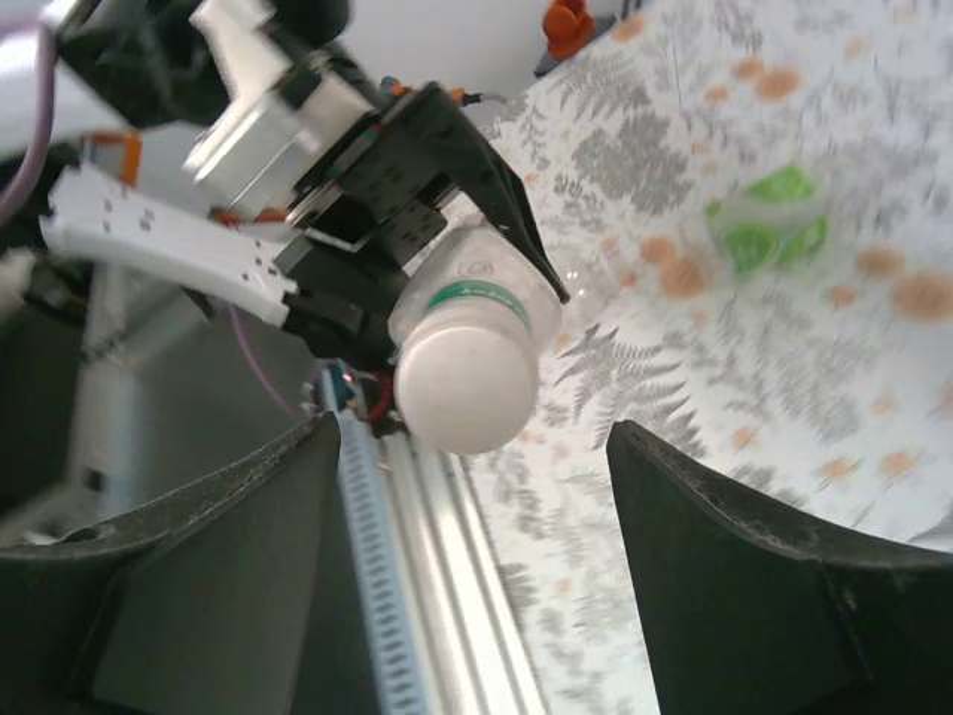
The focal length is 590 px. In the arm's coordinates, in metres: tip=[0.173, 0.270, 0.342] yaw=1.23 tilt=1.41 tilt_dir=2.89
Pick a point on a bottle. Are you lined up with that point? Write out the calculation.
Bottle: pixel (474, 319)
Going straight down, the gripper lands at: (496, 447)
Gap right in the image ≈ 0.002 m
Gap up in the image ≈ 0.031 m
Image right, in the arm's axes = (cos(yaw), sin(yaw)) = (cos(1.23), sin(1.23)) = (0.334, 0.942)
Image up, in the arm's axes = (-sin(yaw), cos(yaw)) = (-0.942, 0.334)
Move = gap right · image right + gap up · image up = 0.002 · (0.334, 0.942) + 0.031 · (-0.942, 0.334) = (-0.029, 0.012) m
New position = tip + move = (0.173, 0.270) + (-0.029, 0.012) = (0.144, 0.282) m
Distance to move = √((-0.029)² + 0.012²) = 0.031 m
Lined up (within 0.02 m)? 0.031 ≥ 0.02, so no
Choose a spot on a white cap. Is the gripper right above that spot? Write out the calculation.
White cap: pixel (468, 368)
Going straight down, the gripper lands at: (496, 447)
Gap right in the image ≈ -0.001 m
Gap up in the image ≈ 0.018 m
Image right, in the arm's axes = (cos(yaw), sin(yaw)) = (cos(1.23), sin(1.23)) = (0.334, 0.942)
Image up, in the arm's axes = (-sin(yaw), cos(yaw)) = (-0.942, 0.334)
Move = gap right · image right + gap up · image up = -0.001 · (0.334, 0.942) + 0.018 · (-0.942, 0.334) = (-0.017, 0.005) m
New position = tip + move = (0.173, 0.270) + (-0.017, 0.005) = (0.156, 0.275) m
Distance to move = √((-0.017)² + 0.005²) = 0.018 m
Lined up (within 0.02 m)? 0.018 < 0.02, so yes
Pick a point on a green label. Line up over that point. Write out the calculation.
Green label: pixel (789, 185)
Going straight down, the gripper lands at: (496, 447)
Gap right in the image ≈ 0.119 m
Gap up in the image ≈ 0.275 m
Image right, in the arm's axes = (cos(yaw), sin(yaw)) = (cos(1.23), sin(1.23)) = (0.334, 0.942)
Image up, in the arm's axes = (-sin(yaw), cos(yaw)) = (-0.942, 0.334)
Move = gap right · image right + gap up · image up = 0.119 · (0.334, 0.942) + 0.275 · (-0.942, 0.334) = (-0.219, 0.204) m
New position = tip + move = (0.173, 0.270) + (-0.219, 0.204) = (-0.046, 0.474) m
Distance to move = √((-0.219)² + 0.204²) = 0.299 m
Already lined up (within 0.02 m)? 0.299 ≥ 0.02, so no
